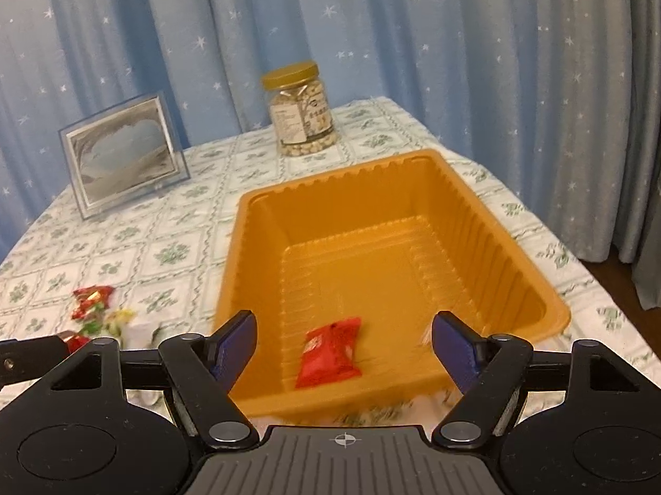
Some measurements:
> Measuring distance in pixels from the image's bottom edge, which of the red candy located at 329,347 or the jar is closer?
the red candy
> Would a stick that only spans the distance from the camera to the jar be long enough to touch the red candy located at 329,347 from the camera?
yes
